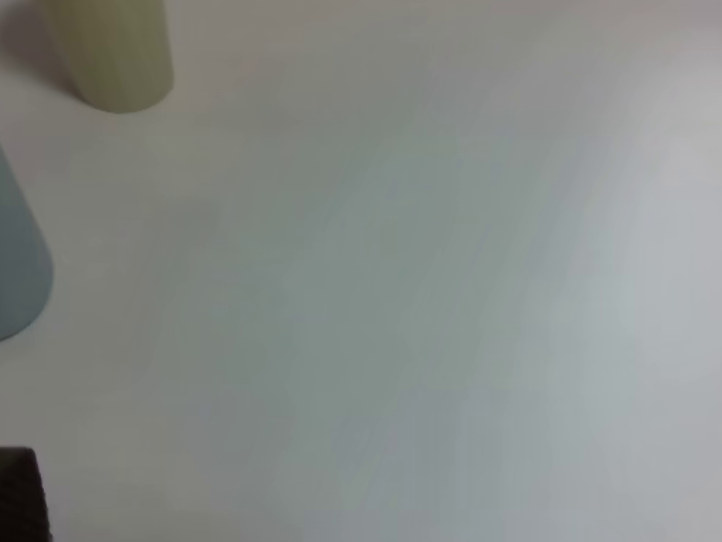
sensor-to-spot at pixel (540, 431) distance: 34 cm
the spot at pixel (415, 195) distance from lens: 42 cm
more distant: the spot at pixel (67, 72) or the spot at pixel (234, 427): the spot at pixel (67, 72)
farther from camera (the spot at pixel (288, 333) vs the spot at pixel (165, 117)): the spot at pixel (165, 117)
